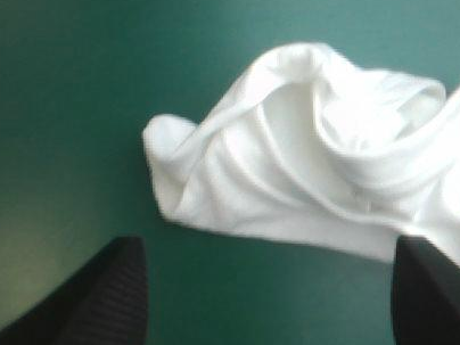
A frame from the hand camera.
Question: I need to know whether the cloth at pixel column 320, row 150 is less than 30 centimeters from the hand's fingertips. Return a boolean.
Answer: true

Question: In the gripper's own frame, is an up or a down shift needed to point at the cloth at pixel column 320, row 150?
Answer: down

